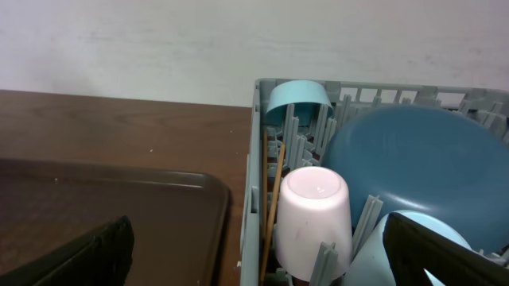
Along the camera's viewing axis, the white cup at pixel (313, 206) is 19.7 cm out.
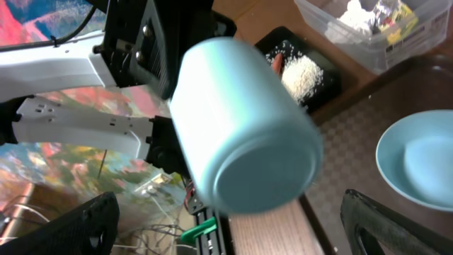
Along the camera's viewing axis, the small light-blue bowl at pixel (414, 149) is 30.6 cm out.
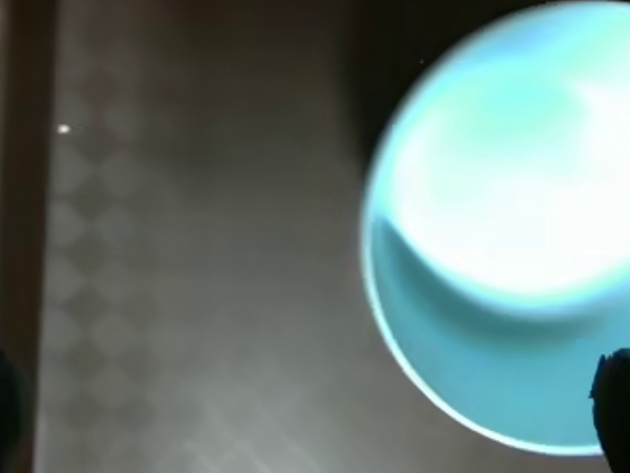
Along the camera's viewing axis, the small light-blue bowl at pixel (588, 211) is 20.8 cm out.
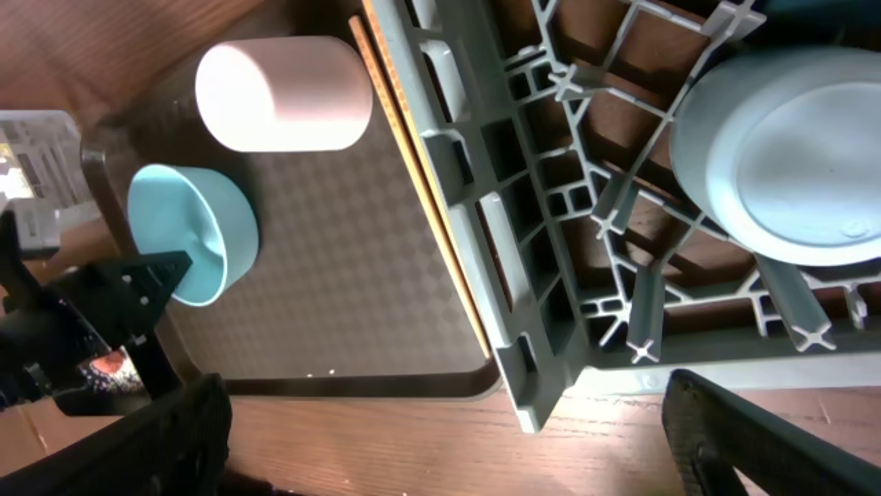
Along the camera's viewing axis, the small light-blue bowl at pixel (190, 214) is 40.3 cm out.
